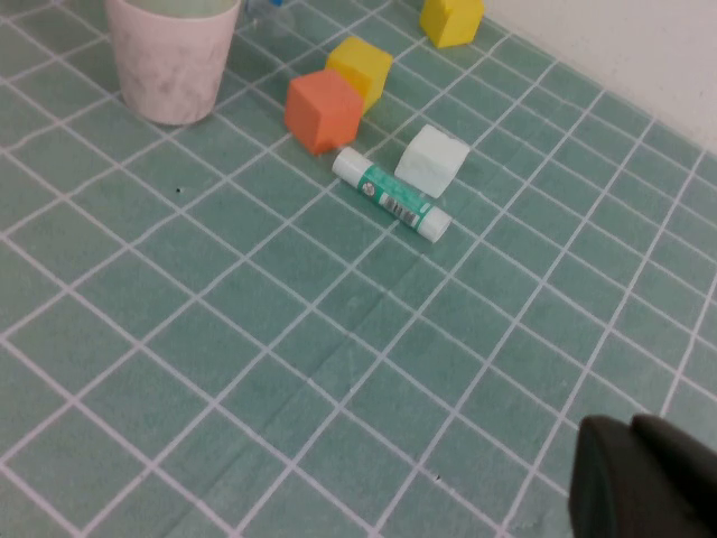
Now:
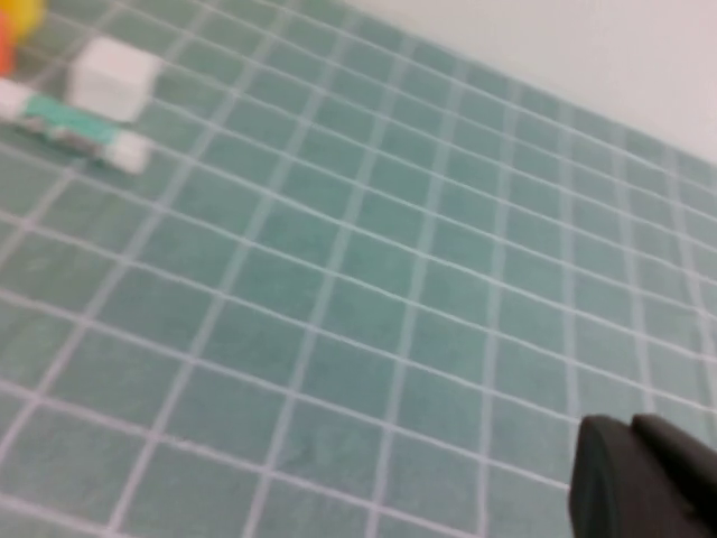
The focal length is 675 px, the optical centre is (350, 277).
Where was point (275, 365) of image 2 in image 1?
[521, 439]
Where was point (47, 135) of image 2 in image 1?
[377, 199]
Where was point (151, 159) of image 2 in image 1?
[446, 230]
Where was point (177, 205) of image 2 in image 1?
[463, 276]
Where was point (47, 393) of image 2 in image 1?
[346, 409]
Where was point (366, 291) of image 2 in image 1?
[614, 394]
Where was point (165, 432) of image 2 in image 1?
[425, 467]
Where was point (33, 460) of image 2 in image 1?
[329, 458]
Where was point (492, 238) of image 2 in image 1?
out of view
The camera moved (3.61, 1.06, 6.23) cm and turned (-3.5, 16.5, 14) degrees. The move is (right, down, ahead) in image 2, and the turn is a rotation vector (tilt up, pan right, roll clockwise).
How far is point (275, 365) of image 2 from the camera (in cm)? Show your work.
Same point in image 1: (521, 439)
Lens distortion: small
Corrected for the turn = (521, 439) rotated by (3.5, -16.5, -14) degrees = (351, 370)
Parallax in x = 351 - 275 = 76 px
Pixels from centre = 351 - 350 = 1 px
Depth = (focal length · move right - pixels from centre · move ahead) / parallax = (675 · 3.61 - 1 · 6.23) / 76 = (2436.75 - 6.23) / 76 = 2430.52 / 76 = 32.0 cm
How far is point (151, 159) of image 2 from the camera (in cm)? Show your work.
Same point in image 1: (446, 230)
Lens distortion: small
Corrected for the turn = (446, 230) rotated by (3.5, -16.5, -14) degrees = (233, 190)
Parallax in x = 233 - 151 = 82 px
Pixels from centre = 233 - 350 = -117 px
Depth = (focal length · move right - pixels from centre · move ahead) / parallax = (675 · 3.61 - (-117) · 6.23) / 82 = (2436.75 - (-728.91)) / 82 = 3165.66 / 82 = 38.6 cm
